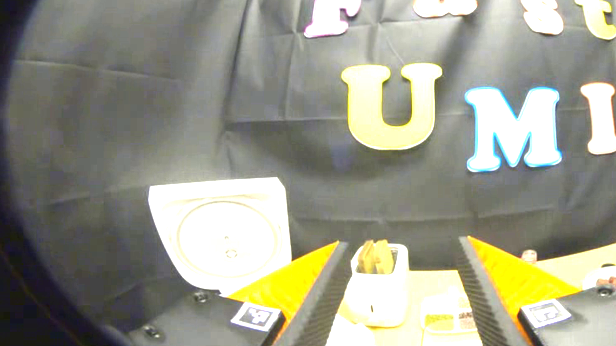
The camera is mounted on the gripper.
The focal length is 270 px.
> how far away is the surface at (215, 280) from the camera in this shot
approx. 18.2 inches
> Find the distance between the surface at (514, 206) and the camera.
approx. 28.3 inches
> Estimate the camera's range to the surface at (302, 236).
approx. 41.5 inches
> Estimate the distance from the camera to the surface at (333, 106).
approx. 37.5 inches
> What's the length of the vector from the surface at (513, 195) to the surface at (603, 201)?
approx. 16.7 inches
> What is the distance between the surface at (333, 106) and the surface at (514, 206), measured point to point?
approx. 30.8 inches
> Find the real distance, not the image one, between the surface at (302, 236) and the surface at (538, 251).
approx. 36.1 inches
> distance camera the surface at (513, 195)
approx. 28.2 inches
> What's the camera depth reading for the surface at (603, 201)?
approx. 20.8 inches
